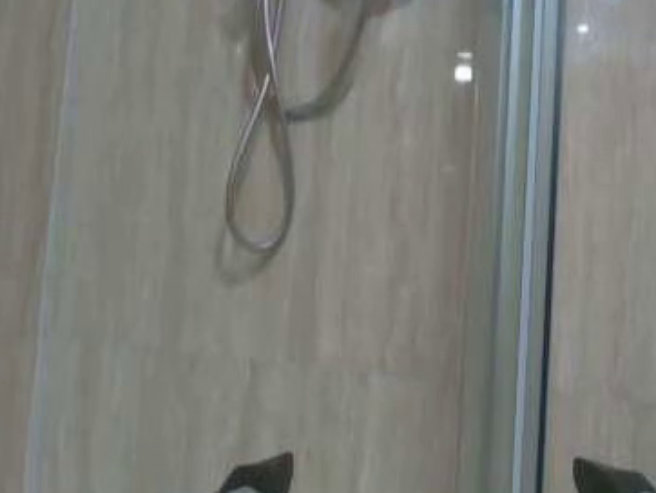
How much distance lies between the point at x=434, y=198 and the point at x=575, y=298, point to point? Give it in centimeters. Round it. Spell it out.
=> Twenty-nine centimetres
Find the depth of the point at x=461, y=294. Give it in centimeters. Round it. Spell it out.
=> One hundred three centimetres
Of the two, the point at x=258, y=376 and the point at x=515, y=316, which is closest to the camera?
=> The point at x=515, y=316
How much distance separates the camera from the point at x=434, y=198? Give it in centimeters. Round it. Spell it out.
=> One hundred six centimetres
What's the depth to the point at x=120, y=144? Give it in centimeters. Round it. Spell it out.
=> One hundred fourteen centimetres
